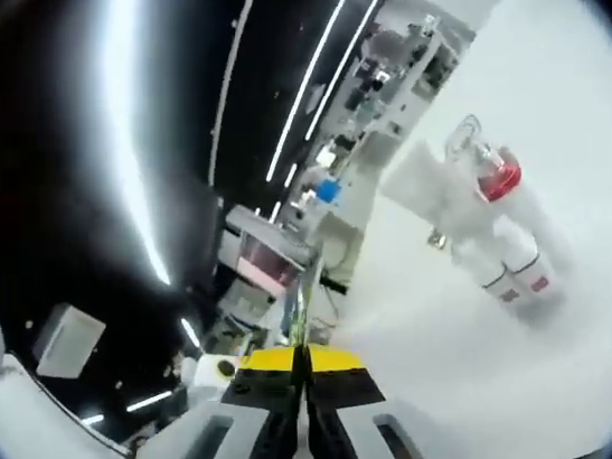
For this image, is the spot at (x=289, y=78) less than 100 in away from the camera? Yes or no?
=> no
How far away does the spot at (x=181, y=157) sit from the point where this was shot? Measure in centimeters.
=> 273 cm
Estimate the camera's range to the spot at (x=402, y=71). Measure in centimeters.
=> 312 cm
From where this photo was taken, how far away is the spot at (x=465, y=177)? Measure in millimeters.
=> 146 mm
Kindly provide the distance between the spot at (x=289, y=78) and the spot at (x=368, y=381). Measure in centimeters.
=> 472 cm
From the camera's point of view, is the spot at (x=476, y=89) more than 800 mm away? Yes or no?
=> no
